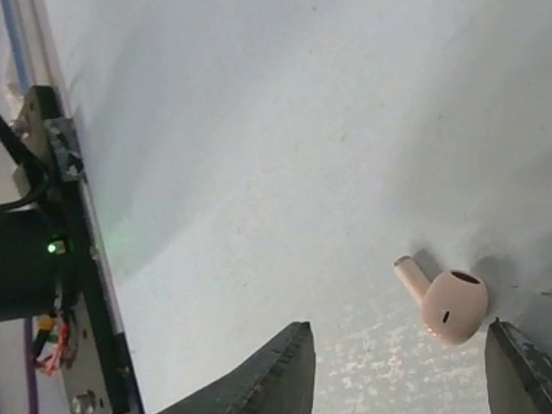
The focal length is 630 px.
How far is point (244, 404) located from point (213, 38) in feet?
0.586

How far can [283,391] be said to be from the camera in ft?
0.347

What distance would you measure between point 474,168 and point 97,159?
25.7cm

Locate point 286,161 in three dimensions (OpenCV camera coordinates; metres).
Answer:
(0.004, -0.015, 0.212)

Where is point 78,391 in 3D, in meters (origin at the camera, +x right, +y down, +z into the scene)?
(-0.116, 0.113, 0.398)

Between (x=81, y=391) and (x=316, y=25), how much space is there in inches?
11.41

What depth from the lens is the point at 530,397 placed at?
3.52 inches

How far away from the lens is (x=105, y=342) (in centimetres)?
36.2

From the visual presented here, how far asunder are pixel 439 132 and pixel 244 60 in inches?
3.79

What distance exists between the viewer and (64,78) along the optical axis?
0.394 meters

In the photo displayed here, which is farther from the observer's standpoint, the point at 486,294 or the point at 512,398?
the point at 486,294

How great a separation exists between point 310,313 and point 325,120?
0.063 m

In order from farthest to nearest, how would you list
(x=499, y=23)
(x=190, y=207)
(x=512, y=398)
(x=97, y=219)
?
(x=97, y=219)
(x=190, y=207)
(x=499, y=23)
(x=512, y=398)

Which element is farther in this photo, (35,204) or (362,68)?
(35,204)

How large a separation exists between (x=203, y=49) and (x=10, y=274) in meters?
0.186

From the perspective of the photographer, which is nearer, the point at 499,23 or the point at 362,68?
the point at 499,23

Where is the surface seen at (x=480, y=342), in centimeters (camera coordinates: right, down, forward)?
(5.0, 3.3, 14.6)

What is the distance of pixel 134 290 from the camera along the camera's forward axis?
33.9cm

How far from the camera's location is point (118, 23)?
0.321m

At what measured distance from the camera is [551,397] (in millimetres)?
86

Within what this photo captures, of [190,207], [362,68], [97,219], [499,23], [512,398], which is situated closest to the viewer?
[512,398]

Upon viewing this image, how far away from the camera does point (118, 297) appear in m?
0.359

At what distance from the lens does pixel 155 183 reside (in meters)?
0.302
